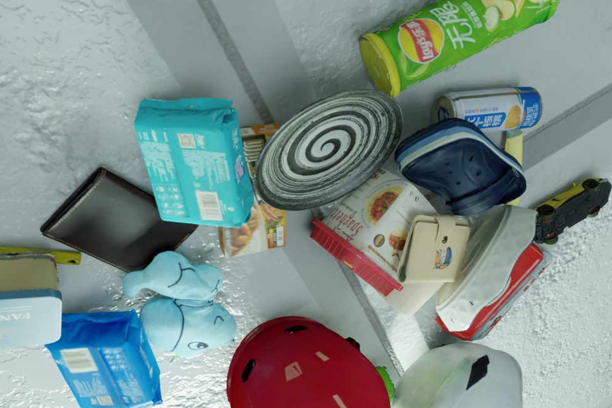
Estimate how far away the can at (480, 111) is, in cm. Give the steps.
Opposite edges: (432, 113), (542, 107)
Actual span ≈ 13.7 cm
Apparent span = √((542 - 432)² + (113 - 107)²) = 110 px
Focal length ≈ 570 px
Distance from the camera = focal length × actual span / apparent span = 570 × 13.7 / 110 = 71.0 cm
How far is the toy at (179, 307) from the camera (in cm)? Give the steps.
Opposite edges: (162, 252), (198, 354)
Actual span ≈ 12.7 cm
Apparent span = √((198 - 162)² + (354 - 252)²) = 108 px
Distance from the camera = focal length × actual span / apparent span = 570 × 12.7 / 108 = 67.0 cm
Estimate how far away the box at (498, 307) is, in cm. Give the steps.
Opposite edges: (450, 334), (551, 256)
Actual span ≈ 21.3 cm
Apparent span = √((551 - 450)² + (334 - 256)²) = 128 px
Distance from the camera = focal length × actual span / apparent span = 570 × 21.3 / 128 = 94.9 cm
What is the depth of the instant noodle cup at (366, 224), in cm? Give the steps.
Opposite edges: (313, 219), (402, 290)
Actual span ≈ 14.1 cm
Apparent span = √((402 - 313)² + (290 - 219)²) = 114 px
Distance from the camera = focal length × actual span / apparent span = 570 × 14.1 / 114 = 70.5 cm
